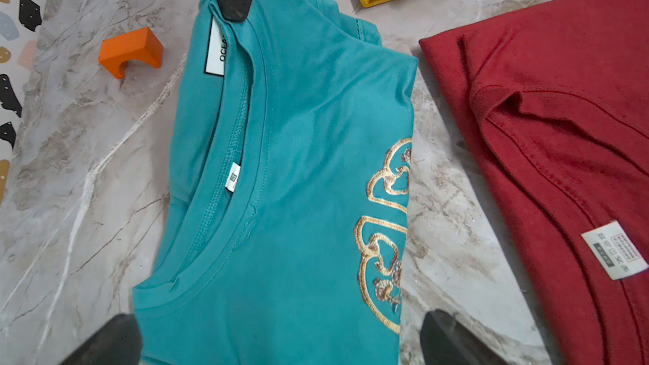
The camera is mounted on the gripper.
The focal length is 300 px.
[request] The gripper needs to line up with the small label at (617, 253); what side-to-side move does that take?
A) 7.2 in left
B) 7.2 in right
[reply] B
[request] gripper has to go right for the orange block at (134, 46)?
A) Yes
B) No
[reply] B
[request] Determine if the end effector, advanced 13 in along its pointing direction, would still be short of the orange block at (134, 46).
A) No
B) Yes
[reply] A
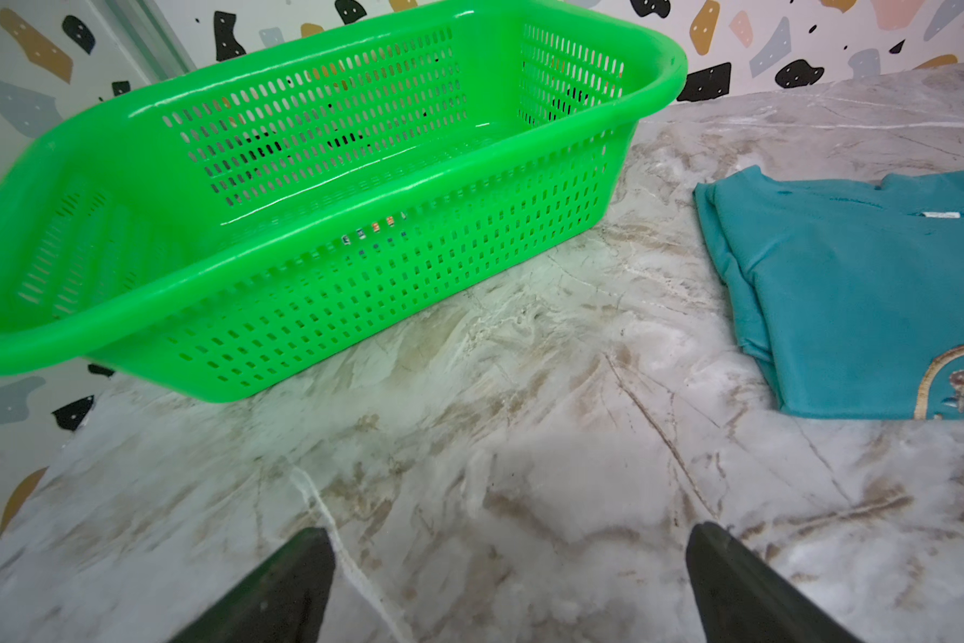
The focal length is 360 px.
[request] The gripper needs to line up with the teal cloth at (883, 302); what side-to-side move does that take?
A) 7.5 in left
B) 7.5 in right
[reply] B
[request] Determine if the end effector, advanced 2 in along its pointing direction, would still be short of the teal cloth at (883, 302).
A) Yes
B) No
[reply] A
